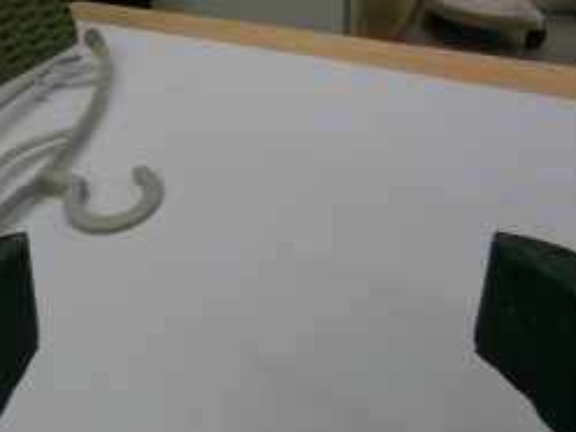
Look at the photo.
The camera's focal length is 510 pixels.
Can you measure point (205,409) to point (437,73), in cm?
approx. 34.4 centimetres
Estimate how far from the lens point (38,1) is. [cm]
approx. 46.1 centimetres
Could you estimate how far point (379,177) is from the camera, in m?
approx. 0.326 metres
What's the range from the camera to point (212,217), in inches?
approx. 11.9 inches
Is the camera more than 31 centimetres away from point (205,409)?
no
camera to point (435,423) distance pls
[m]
approx. 0.208 metres
